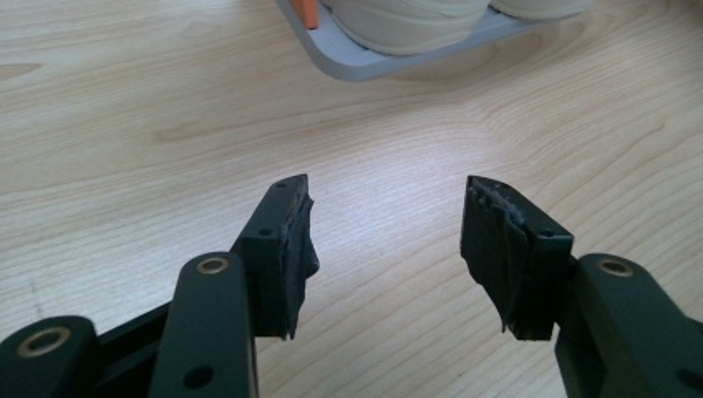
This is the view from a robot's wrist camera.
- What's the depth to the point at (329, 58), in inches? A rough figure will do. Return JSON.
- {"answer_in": 7}
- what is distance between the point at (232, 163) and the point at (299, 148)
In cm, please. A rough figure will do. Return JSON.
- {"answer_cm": 3}
